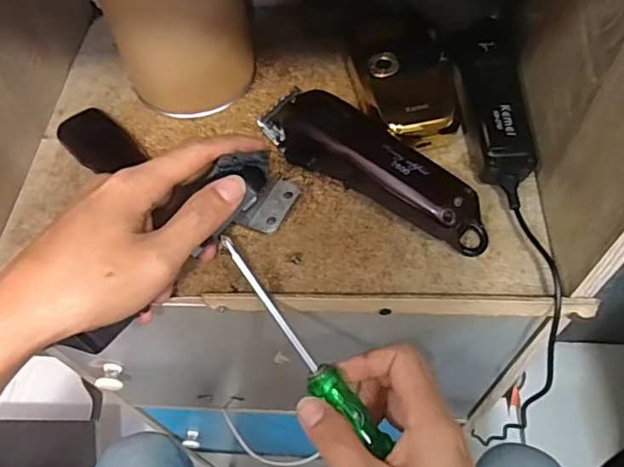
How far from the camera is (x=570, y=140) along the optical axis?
12.63 inches

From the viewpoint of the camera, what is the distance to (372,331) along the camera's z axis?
1.266 ft

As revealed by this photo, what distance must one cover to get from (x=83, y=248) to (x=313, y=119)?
0.174 meters

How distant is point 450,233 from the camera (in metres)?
0.336

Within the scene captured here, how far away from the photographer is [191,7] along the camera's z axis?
354 mm

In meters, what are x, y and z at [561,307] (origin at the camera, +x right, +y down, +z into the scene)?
(0.147, 0.044, 0.318)

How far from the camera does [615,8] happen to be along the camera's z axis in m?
0.272

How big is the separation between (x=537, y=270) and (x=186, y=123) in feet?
0.926

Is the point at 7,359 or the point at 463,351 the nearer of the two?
the point at 7,359

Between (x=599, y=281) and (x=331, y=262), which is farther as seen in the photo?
(x=331, y=262)

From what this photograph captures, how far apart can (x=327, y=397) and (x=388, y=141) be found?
0.543 feet

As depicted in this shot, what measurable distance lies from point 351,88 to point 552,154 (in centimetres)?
16.6

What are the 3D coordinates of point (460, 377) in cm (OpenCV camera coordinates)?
(12.6, 12.2, 45.6)

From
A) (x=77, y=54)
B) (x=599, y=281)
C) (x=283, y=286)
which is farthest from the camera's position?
(x=77, y=54)

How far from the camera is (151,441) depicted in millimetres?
708

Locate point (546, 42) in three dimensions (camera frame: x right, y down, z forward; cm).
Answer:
(15.7, -12.8, 36.4)

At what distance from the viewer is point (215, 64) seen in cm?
39.9

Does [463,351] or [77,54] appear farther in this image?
[77,54]

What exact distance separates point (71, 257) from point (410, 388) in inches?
7.75

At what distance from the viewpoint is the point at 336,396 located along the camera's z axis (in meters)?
0.322

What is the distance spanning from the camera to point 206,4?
0.357m

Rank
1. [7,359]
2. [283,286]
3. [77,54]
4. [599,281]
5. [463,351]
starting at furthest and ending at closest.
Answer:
[77,54] → [463,351] → [283,286] → [599,281] → [7,359]

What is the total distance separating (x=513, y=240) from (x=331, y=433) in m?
0.170
